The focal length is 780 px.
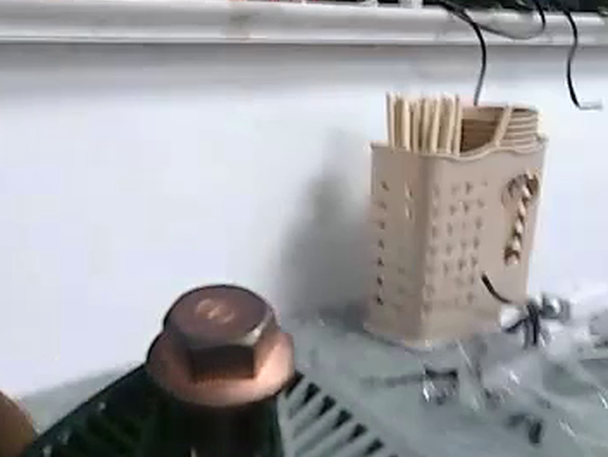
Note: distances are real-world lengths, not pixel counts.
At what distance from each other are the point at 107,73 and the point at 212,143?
0.345 feet

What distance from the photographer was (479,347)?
1.923ft

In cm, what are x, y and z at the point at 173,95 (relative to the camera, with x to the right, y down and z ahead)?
(-9.7, -9.8, 57.0)

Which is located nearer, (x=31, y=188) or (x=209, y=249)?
(x=31, y=188)

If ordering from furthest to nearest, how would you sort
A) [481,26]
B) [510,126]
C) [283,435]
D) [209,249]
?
[481,26], [510,126], [209,249], [283,435]

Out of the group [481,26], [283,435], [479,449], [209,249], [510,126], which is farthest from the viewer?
[481,26]

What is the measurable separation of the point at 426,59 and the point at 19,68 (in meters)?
0.410

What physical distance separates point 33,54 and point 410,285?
1.146ft

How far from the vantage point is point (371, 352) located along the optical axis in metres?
0.626

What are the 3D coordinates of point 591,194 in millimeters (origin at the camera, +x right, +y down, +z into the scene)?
(349, -41, 995)

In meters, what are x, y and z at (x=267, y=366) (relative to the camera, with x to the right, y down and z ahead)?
(-0.006, 0.021, 0.120)

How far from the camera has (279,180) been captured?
65.6cm

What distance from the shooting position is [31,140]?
49.8cm

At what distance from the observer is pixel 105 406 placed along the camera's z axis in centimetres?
11.9

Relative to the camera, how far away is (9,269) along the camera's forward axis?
1.641 feet

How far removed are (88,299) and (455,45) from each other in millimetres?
450

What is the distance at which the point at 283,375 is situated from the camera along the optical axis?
0.396ft

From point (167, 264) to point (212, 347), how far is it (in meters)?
0.482

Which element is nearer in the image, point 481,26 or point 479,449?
point 479,449

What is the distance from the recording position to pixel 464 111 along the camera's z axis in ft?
2.319

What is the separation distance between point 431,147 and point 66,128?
31.8 cm

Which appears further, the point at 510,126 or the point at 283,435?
the point at 510,126

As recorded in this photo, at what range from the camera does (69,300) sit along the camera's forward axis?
53.5 cm
